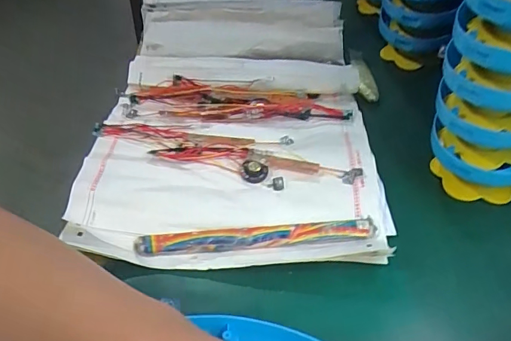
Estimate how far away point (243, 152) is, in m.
0.454
